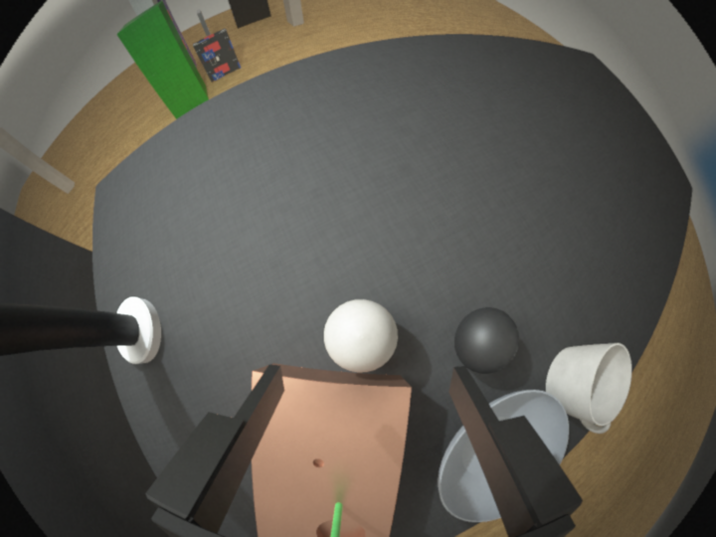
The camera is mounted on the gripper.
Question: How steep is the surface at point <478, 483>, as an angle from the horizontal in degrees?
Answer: 36 deg

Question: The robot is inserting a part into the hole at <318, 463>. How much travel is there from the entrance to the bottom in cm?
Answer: 0.6 cm

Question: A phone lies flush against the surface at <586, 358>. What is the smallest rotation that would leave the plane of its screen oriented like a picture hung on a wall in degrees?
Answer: 2 deg

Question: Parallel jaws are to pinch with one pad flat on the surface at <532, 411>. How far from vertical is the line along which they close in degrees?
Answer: 43 deg

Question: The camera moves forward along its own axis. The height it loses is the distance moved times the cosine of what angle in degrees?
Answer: 14 deg

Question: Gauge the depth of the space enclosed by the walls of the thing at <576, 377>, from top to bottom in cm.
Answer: 8.0 cm

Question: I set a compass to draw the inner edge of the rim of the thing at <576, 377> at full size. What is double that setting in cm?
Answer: 9.1 cm

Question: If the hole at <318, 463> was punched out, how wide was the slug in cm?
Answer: 1.0 cm

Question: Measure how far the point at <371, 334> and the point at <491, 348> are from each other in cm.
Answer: 10.7 cm

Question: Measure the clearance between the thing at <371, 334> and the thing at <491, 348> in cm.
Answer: 5.9 cm

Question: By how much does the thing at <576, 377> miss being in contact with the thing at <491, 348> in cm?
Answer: 9.2 cm

